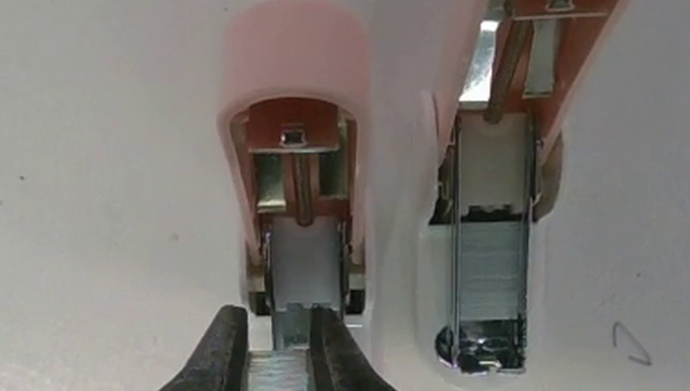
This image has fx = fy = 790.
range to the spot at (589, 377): 18.2 cm
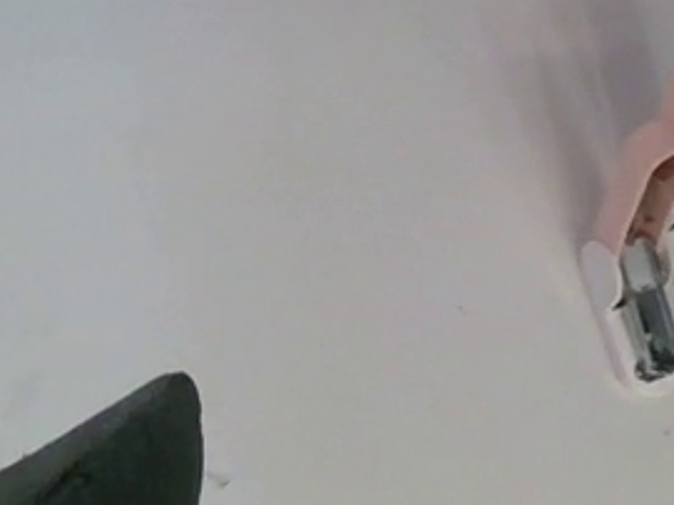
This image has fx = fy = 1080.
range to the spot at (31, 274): 37.0 cm
